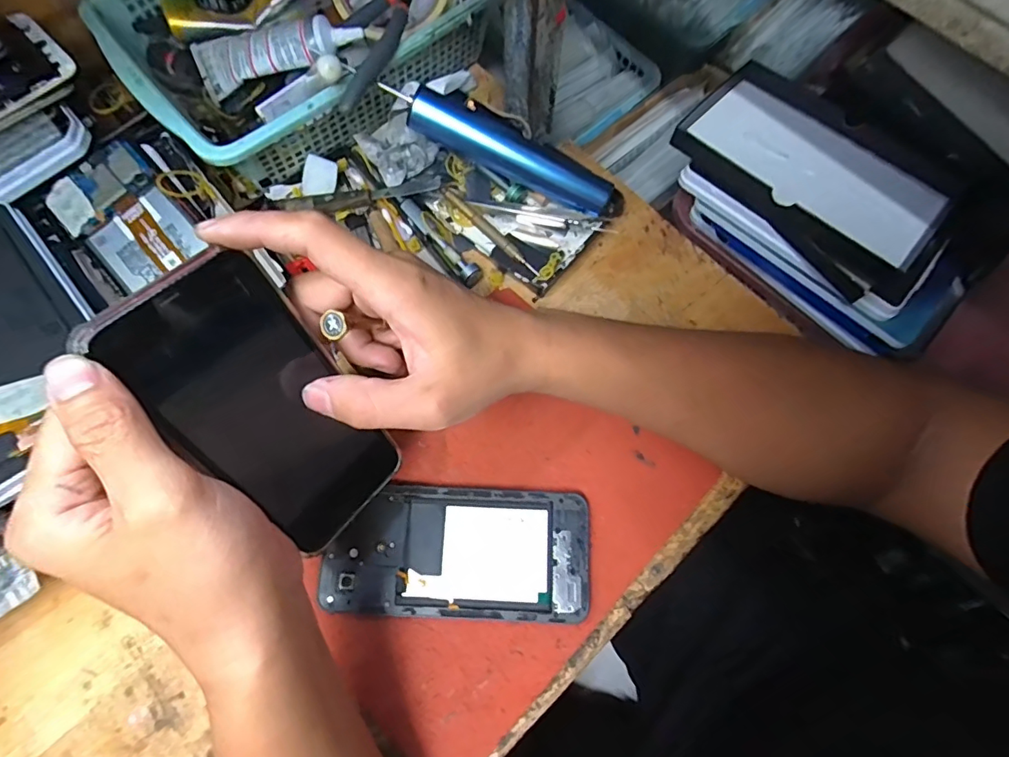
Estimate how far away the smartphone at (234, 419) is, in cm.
24.3
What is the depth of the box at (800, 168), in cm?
36.3
